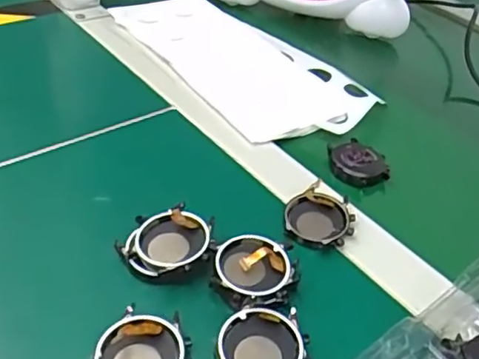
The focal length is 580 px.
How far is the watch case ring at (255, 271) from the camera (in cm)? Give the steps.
Edges: (212, 271), (298, 271)
True span ~ 5.2 cm
Apparent span = 298 - 212 = 86 px
Distance from the camera = focal length * true span / apparent span = 580 * 5.2 / 86 = 35.1 cm
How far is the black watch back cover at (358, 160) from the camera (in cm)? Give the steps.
Edges: (329, 165), (388, 165)
True span ~ 4.8 cm
Apparent span = 388 - 329 = 59 px
Distance from the camera = focal length * true span / apparent span = 580 * 4.8 / 59 = 47.2 cm
